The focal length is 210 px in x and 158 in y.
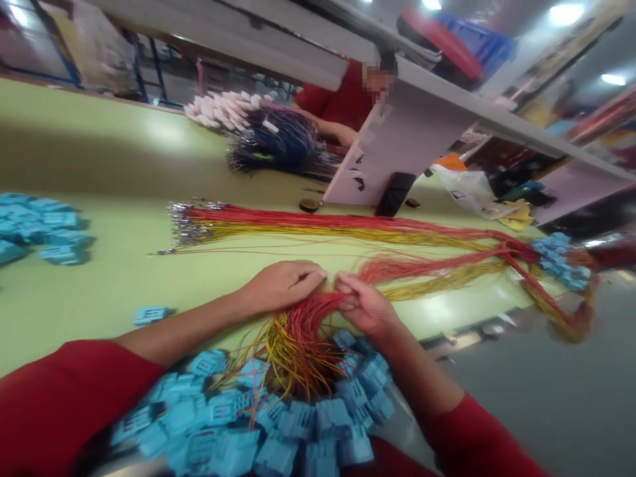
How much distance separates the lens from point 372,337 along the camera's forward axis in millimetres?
289

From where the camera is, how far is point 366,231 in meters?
0.52

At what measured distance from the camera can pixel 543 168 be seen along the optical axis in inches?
61.48

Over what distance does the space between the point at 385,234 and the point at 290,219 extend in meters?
0.25

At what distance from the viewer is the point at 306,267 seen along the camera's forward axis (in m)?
0.29

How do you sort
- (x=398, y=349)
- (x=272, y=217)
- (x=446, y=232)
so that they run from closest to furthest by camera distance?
(x=398, y=349)
(x=272, y=217)
(x=446, y=232)

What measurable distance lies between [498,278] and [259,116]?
93.2 centimetres

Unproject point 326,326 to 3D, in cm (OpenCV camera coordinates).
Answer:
(1.4, 17.8, 32.0)

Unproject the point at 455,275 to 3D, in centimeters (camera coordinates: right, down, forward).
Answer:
(35.0, 12.4, 51.1)

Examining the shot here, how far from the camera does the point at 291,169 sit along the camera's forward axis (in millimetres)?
627

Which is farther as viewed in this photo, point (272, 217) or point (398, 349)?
point (272, 217)

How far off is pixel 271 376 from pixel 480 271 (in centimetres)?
59.6

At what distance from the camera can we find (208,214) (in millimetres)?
403

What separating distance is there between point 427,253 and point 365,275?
0.954 ft

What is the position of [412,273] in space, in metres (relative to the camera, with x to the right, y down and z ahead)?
(0.215, 0.104, 0.465)

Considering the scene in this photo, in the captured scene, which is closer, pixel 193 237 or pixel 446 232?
pixel 193 237

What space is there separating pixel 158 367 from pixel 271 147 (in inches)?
26.12

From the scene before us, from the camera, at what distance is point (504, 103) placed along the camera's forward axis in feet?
0.98

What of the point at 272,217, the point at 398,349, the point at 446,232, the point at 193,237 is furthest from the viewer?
the point at 446,232

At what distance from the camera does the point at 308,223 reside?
1.536ft

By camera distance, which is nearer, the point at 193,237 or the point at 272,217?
the point at 193,237

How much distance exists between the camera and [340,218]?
524 mm

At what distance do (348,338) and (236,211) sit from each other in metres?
0.36
